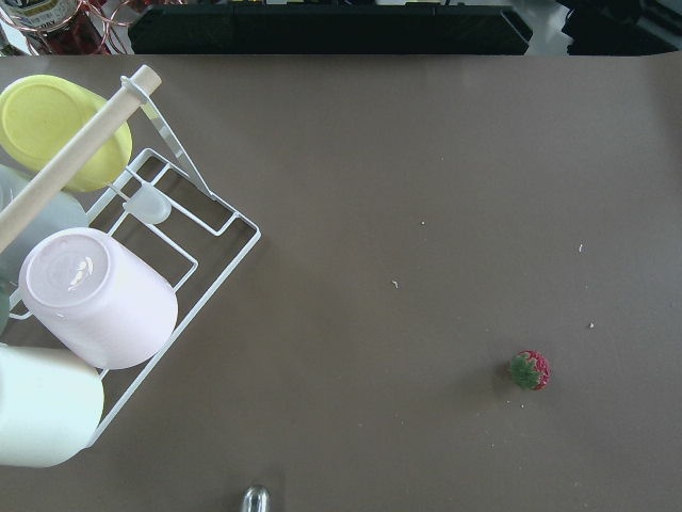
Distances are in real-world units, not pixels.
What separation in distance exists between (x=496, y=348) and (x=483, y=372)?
0.96 inches

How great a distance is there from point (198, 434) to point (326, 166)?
0.849ft

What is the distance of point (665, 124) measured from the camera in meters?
0.492

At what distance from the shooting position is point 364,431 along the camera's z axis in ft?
1.348

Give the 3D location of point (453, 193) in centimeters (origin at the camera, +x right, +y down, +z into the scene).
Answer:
(10.5, -6.1, 46.5)

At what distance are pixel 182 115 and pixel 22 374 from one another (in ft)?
0.937

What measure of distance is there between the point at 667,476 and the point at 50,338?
532 mm

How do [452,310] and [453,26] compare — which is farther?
[453,26]

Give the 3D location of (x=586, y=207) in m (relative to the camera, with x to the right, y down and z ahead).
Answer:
(0.231, -0.048, 0.467)

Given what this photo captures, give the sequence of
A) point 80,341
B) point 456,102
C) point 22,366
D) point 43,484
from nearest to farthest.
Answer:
point 22,366
point 80,341
point 43,484
point 456,102

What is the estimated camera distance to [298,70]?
488mm

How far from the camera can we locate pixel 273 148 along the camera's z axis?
46.7 cm

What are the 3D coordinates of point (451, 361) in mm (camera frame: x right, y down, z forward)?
(95, 88, 428)

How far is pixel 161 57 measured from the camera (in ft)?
1.590

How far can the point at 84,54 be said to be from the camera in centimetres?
53.3

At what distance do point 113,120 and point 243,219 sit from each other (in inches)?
6.81

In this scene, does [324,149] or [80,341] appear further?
[324,149]

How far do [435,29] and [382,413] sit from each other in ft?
1.171

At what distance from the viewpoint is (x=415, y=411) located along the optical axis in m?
0.416

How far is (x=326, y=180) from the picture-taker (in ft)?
1.516

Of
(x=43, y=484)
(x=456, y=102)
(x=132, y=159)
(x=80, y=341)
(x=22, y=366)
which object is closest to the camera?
(x=22, y=366)

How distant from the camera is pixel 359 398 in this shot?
417 millimetres

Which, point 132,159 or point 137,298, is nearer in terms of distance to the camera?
point 137,298
